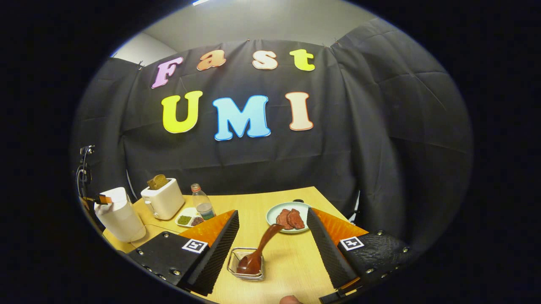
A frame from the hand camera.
Q: How far away from the viewer does the spot at pixel 321,185 sit? Tell me briefly.
A: The depth of the spot at pixel 321,185 is 92.2 centimetres.
Q: How far is the spot at pixel 238,155 located from the spot at pixel 205,94? Use a full sentence.
A: The distance separating the spot at pixel 238,155 and the spot at pixel 205,94 is roughly 54.4 centimetres.
Q: hey which is further back, the spot at pixel 170,199 or the spot at pixel 313,129
Use a full sentence.
A: Checking the spot at pixel 170,199 against the spot at pixel 313,129, the farther from the camera turns out to be the spot at pixel 313,129.
